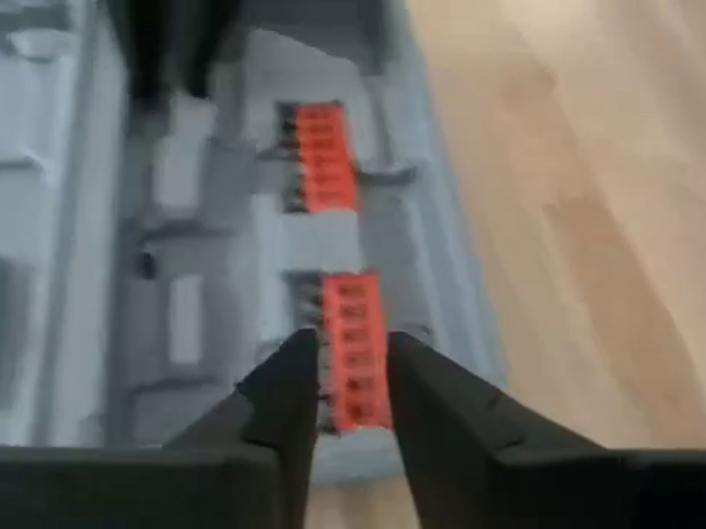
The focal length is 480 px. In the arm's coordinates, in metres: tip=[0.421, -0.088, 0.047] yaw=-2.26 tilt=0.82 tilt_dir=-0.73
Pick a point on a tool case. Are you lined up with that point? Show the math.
Tool case: pixel (88, 250)
Going straight down, the gripper lands at: (336, 388)
Offset right in the image ≈ -0.084 m
Offset up in the image ≈ 0.047 m
Image right, in the arm's axes = (cos(yaw), sin(yaw)) = (cos(-2.26), sin(-2.26)) = (-0.636, -0.772)
Image up, in the arm's axes = (-sin(yaw), cos(yaw)) = (0.772, -0.636)
Move = offset right × image right + offset up × image up = -0.084 × (-0.636, -0.772) + 0.047 × (0.772, -0.636) = (0.090, 0.035) m
Goal = tip + move = (0.421, -0.088) + (0.090, 0.035) = (0.511, -0.053) m
Distance to move = √(0.090² + 0.035²) = 0.097 m
Lined up (within 0.02 m)? 0.097 ≥ 0.02, so no
